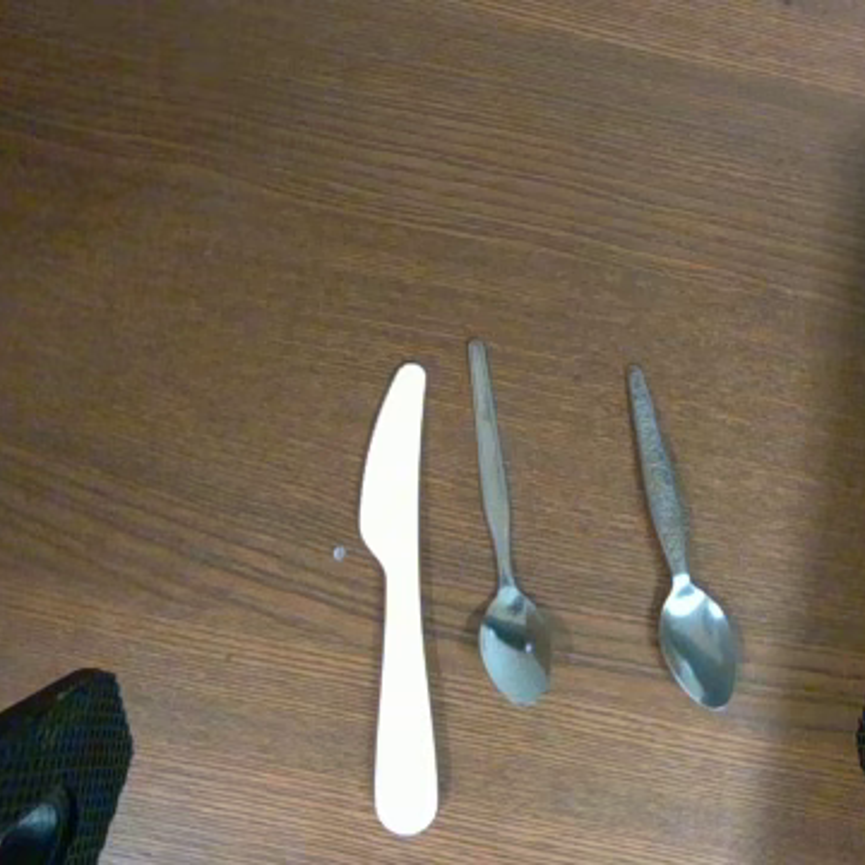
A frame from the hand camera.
> Want the steel spoon at pixel (698, 633) closer to the image centre? Push it from which side, left or right?
Right
> Which of the white knife at pixel (388, 500) or the steel spoon at pixel (698, 633) would a right-to-left scan of the image pass over second?
The white knife
